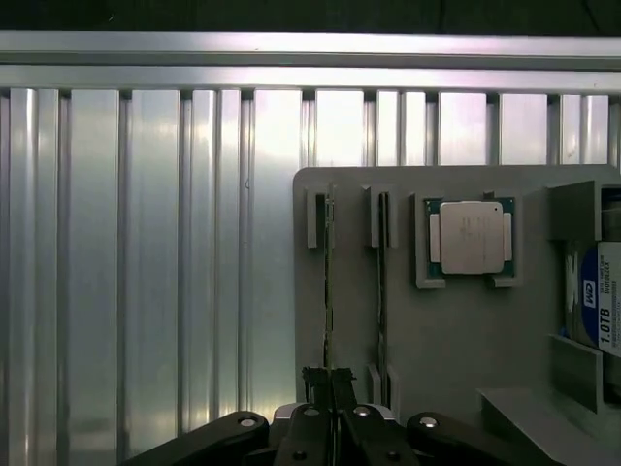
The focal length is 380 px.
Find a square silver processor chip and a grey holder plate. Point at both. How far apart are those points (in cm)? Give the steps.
Square silver processor chip: at (471, 225), depth ~ 22.6 cm
Grey holder plate: at (464, 337), depth ~ 23.9 cm
Gap across the image ~ 7.0 cm
Depth gap = 23.9 - 22.6 = 1.3 cm
Straight-line distance = sqrt(gap across the image**2 + depth gap**2) = sqrt(7.0**2 + 1.3**2) = 7.1 cm
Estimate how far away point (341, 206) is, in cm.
24.0
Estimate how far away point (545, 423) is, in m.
0.201
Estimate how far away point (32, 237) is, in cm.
24.7
